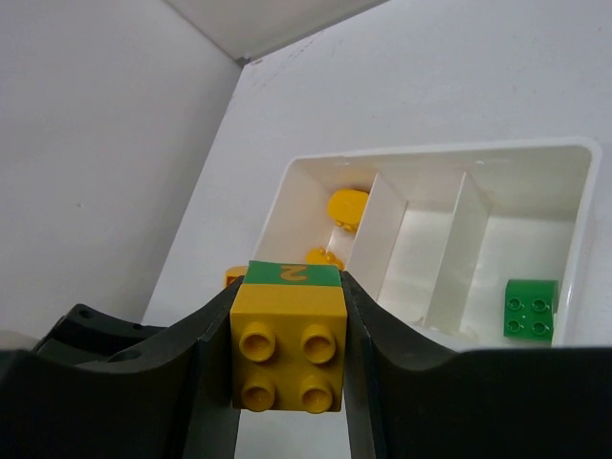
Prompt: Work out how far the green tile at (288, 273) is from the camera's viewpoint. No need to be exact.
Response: approx. 0.12 meters

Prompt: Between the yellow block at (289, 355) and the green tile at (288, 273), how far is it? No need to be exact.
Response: approx. 0.03 meters

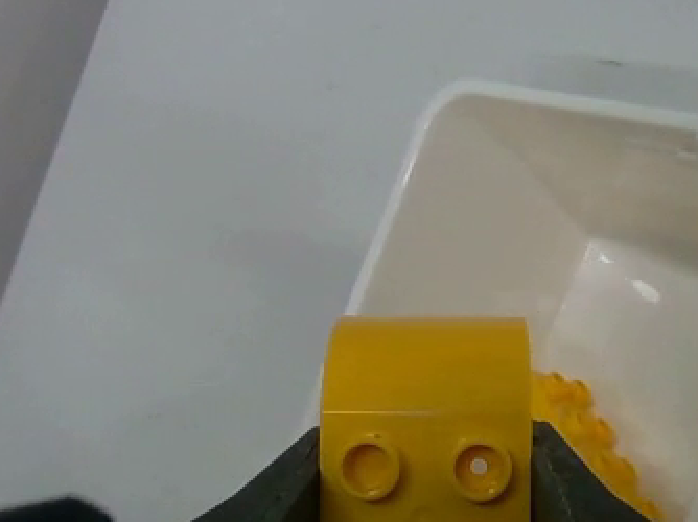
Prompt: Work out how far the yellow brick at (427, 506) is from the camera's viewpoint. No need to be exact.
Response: approx. 0.12 meters

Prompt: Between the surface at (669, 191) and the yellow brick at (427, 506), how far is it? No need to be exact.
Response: approx. 0.15 meters

